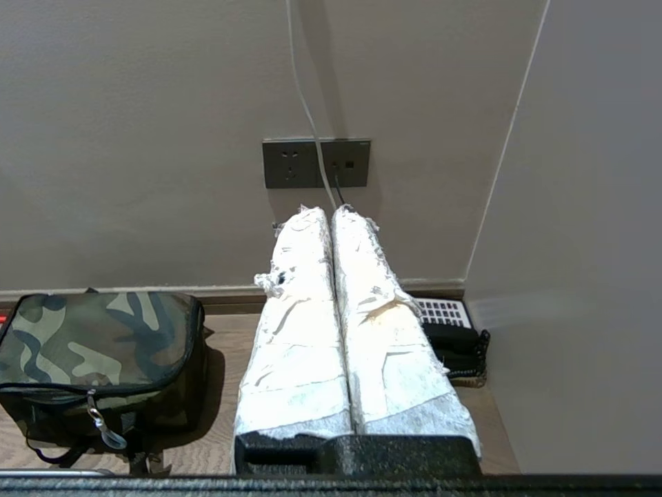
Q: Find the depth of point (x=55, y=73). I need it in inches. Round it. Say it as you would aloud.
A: Twenty-four inches
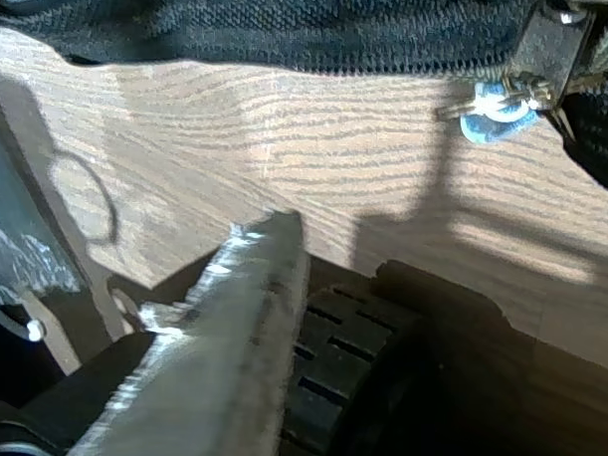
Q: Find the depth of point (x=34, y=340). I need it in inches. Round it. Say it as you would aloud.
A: Thirty-four inches
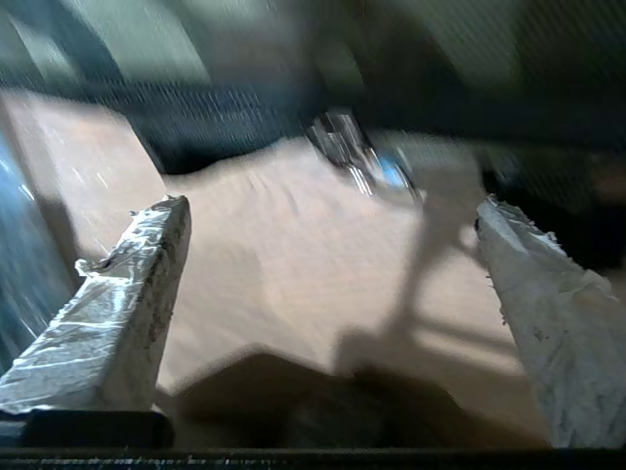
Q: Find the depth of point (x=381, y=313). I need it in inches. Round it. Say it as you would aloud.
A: Thirteen inches
